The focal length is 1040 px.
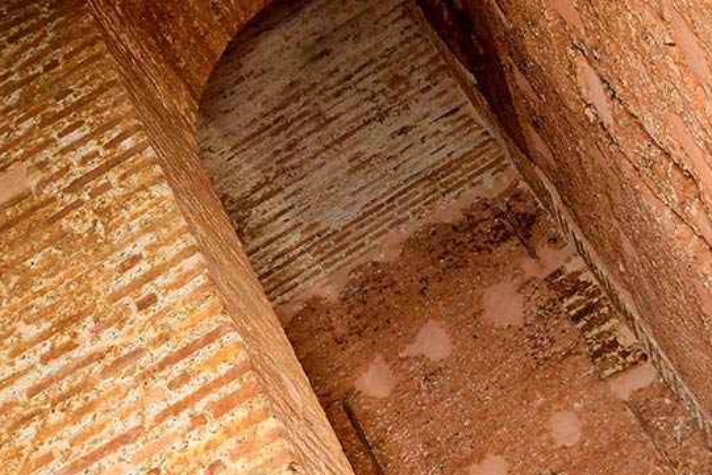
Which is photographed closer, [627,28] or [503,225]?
[627,28]

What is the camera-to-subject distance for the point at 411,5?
5493 millimetres

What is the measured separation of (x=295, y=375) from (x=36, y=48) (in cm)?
125

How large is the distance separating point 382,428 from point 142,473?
285 cm

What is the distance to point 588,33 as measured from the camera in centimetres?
294

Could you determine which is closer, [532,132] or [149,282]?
[149,282]

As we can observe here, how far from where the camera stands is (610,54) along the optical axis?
9.43 feet

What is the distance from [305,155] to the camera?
5.60 meters

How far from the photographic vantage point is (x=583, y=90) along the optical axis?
3282 millimetres

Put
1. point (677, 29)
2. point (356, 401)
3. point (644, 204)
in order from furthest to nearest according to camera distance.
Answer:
point (356, 401) > point (644, 204) > point (677, 29)

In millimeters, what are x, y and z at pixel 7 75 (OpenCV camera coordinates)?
(-1045, -485, 3102)

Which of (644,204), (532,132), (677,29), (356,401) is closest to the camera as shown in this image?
(677,29)

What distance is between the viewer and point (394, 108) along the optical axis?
18.3 feet

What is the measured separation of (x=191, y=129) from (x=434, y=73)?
7.51 feet

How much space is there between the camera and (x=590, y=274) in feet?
16.6

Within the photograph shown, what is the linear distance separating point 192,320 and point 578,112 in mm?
1613

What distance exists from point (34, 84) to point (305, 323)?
2.74 meters

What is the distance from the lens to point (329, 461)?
274cm

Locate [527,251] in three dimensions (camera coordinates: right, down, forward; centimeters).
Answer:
(88, 7, 530)

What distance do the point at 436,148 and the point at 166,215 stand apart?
302 centimetres

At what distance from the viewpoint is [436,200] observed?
18.2ft

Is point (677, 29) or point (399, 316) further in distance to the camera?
point (399, 316)

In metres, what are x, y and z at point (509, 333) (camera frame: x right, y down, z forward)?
(0.76, 0.48, 5.14)
